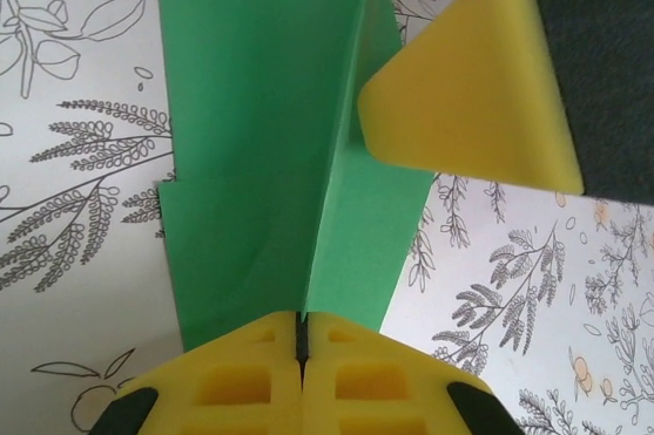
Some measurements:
Is the green paper at (265,120) less than 0.1 metres from where the fingers end?
Yes
